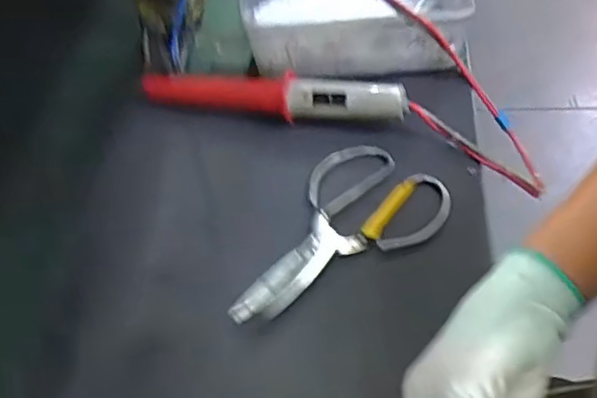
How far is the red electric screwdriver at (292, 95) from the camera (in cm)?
55.1
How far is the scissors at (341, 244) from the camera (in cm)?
48.0
